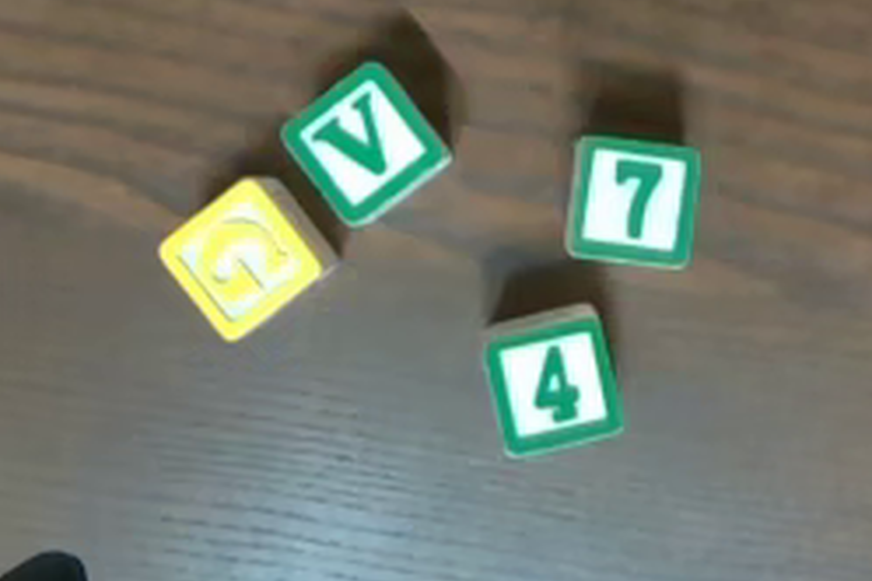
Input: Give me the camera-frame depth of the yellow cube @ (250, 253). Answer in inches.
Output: approximately 11 in
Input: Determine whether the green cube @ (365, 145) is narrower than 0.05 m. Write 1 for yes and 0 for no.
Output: 1
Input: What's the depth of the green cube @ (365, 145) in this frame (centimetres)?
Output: approximately 28 cm
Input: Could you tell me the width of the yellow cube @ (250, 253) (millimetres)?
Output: approximately 33 mm
